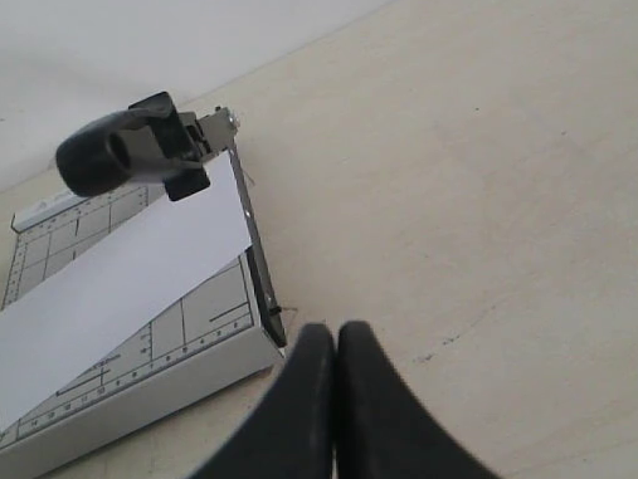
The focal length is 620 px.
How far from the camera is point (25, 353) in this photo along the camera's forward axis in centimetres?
38.7

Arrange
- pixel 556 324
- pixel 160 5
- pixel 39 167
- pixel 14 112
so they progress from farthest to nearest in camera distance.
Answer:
pixel 39 167 → pixel 14 112 → pixel 160 5 → pixel 556 324

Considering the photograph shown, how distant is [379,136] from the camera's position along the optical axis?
457mm

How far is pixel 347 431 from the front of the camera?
0.090 m

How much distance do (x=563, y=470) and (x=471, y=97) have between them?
0.273 m

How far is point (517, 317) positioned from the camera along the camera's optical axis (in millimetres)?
312

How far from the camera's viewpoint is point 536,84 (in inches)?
16.76

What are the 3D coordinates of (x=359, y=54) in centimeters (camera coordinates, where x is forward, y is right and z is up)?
(55.2, 3.6, 16.8)

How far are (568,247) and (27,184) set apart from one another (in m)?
0.527

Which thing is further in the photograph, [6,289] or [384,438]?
[6,289]

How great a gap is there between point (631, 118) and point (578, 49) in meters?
0.089

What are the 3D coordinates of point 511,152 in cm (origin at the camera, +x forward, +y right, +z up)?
(39.1, 12.3, 5.5)

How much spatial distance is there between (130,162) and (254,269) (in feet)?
0.566

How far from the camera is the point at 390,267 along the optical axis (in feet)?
1.205

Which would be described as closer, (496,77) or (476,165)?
(476,165)

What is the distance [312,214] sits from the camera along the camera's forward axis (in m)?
0.428

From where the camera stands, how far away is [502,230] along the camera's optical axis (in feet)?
1.153

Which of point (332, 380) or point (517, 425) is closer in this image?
point (332, 380)

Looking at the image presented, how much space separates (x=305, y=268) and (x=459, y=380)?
5.11 inches

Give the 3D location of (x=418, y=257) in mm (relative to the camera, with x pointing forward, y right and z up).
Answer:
(364, 58, -10)

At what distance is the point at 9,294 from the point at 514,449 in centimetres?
34.4

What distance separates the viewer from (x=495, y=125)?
414mm

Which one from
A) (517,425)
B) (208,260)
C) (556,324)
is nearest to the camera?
(517,425)
